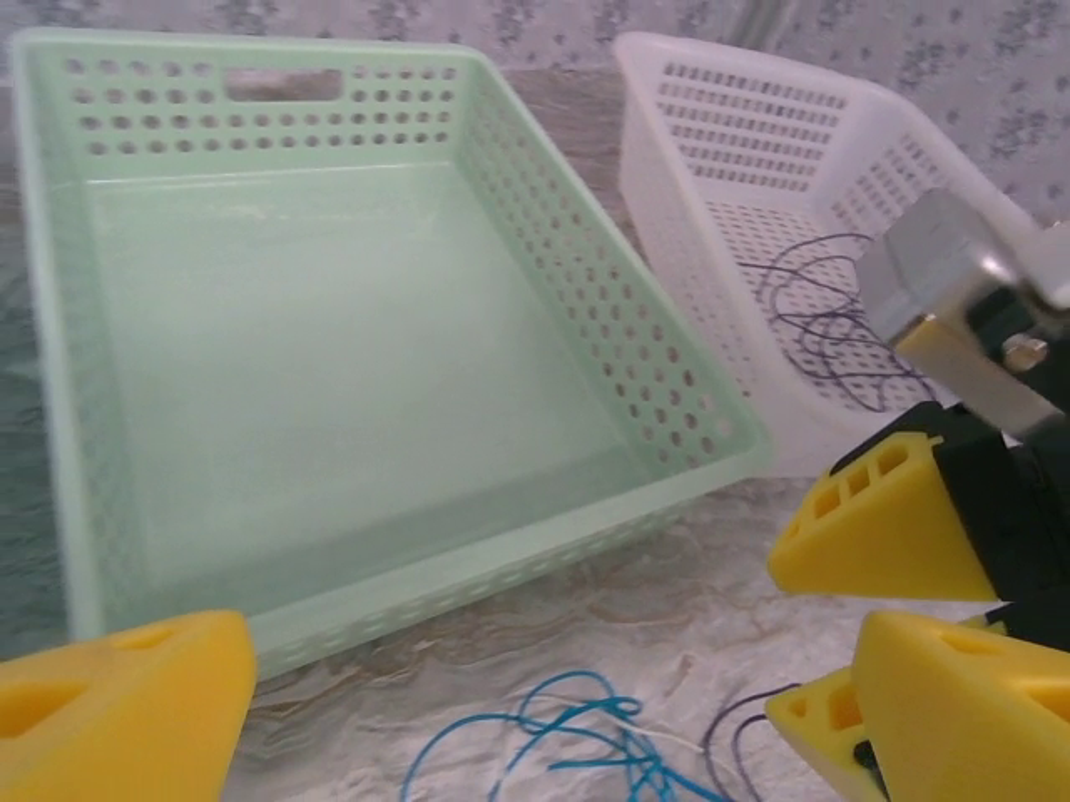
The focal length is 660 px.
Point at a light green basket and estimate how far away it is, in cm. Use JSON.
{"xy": [370, 375], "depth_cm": 34.6}
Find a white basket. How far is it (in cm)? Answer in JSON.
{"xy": [756, 154], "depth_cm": 53.7}
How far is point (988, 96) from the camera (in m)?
0.59
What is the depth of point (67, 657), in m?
0.08
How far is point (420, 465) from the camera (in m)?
0.32
